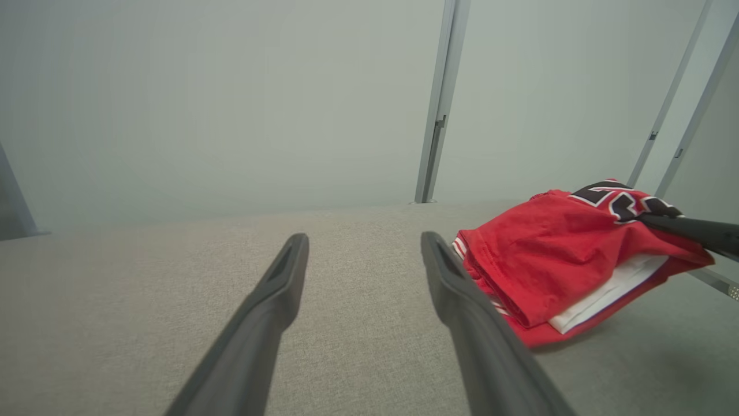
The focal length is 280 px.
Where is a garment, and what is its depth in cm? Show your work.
Position in the image: (566, 247)
Edges: (550, 190), (614, 312)
Apparent size = sqrt((614 - 550)**2 + (312 - 190)**2) = 138 px
Real size ~ 12.6 cm
Depth = focal length * real size / apparent size = 280 * 12.6 / 138 = 25.6 cm
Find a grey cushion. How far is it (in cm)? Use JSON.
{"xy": [122, 298], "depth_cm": 26.2}
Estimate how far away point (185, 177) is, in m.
0.638
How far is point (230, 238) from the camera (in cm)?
37.5
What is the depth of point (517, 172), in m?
0.980
